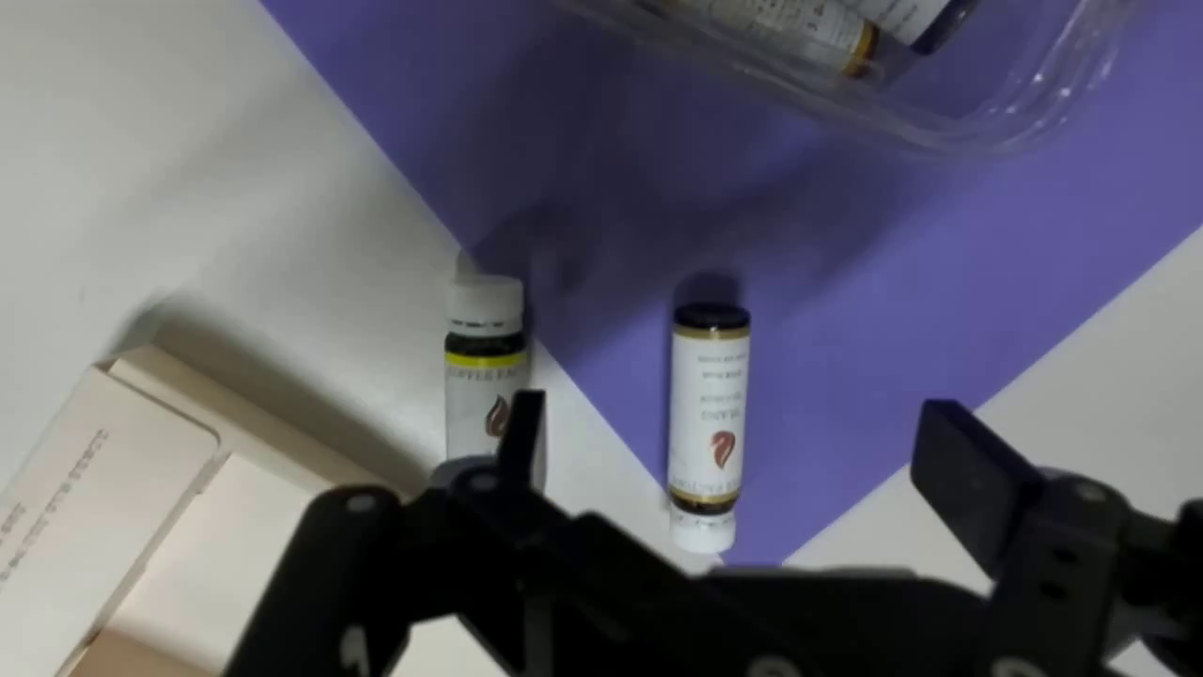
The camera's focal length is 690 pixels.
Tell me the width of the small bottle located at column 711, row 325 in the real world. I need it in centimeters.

2.3 centimeters

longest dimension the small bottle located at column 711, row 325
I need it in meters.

0.082 meters

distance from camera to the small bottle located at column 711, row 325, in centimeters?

21.1 centimeters

